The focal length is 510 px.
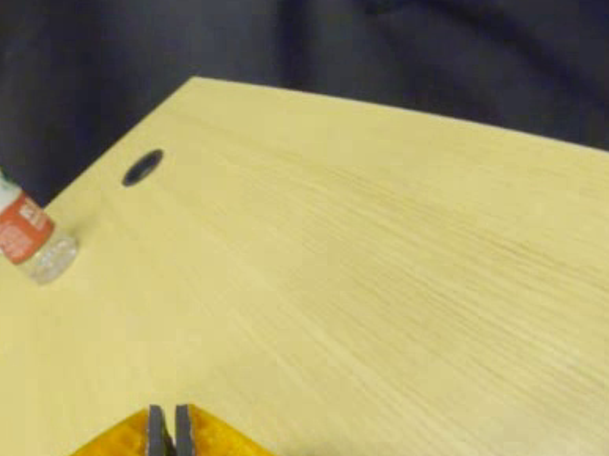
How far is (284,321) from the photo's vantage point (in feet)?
0.885

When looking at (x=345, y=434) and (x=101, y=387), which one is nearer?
(x=345, y=434)

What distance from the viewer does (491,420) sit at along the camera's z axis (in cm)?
17.2

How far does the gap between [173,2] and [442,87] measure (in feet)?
1.641

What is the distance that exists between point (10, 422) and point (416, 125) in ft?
1.261

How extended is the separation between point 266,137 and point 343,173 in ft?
0.395

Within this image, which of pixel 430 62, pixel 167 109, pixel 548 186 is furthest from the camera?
pixel 430 62

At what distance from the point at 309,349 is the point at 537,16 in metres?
0.624

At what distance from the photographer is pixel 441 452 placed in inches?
6.81

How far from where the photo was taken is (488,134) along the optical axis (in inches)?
11.45

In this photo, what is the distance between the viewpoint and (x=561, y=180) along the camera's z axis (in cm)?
23.7

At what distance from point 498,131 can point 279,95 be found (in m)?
0.260

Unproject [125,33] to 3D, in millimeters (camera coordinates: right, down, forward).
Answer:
(-278, -359, 722)

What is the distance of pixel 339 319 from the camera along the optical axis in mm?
252

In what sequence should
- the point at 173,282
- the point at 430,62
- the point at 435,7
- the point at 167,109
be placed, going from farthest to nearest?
the point at 430,62, the point at 435,7, the point at 167,109, the point at 173,282

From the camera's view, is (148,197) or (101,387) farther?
(148,197)

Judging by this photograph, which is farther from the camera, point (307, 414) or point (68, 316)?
point (68, 316)

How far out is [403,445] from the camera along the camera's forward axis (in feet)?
0.601

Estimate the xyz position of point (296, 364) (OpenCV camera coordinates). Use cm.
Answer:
(-0.1, 7.7, 24.3)

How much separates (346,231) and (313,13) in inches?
27.87

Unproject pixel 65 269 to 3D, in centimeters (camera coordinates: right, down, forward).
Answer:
(-22.6, 5.0, 44.7)

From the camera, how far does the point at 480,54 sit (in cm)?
74.1

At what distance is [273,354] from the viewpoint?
25.5cm
